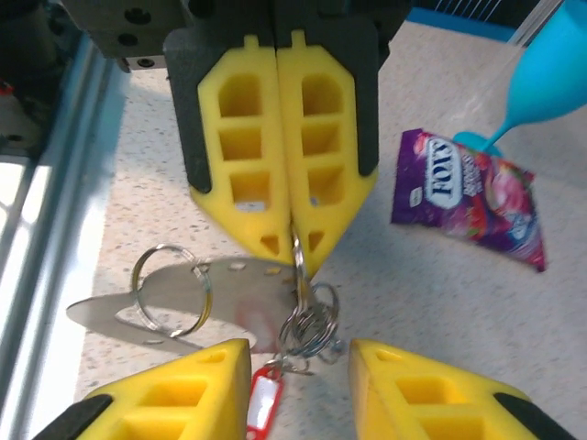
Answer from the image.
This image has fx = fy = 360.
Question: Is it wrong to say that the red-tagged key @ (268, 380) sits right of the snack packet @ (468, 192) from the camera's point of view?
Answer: Yes

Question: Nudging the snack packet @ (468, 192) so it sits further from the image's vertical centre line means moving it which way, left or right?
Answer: Right

